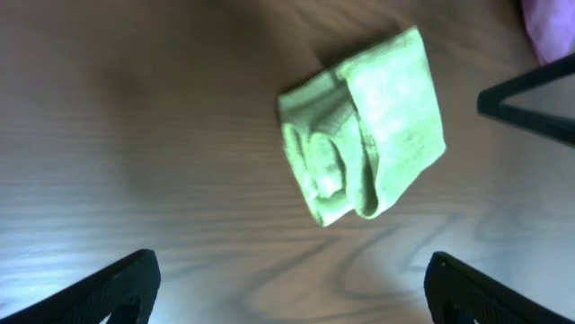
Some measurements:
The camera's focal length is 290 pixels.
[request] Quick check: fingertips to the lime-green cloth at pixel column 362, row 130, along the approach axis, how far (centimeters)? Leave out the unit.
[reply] 14.0
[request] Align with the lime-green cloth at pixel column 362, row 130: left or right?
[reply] right
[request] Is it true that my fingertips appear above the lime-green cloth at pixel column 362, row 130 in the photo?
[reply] no
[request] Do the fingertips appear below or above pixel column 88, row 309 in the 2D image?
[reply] above
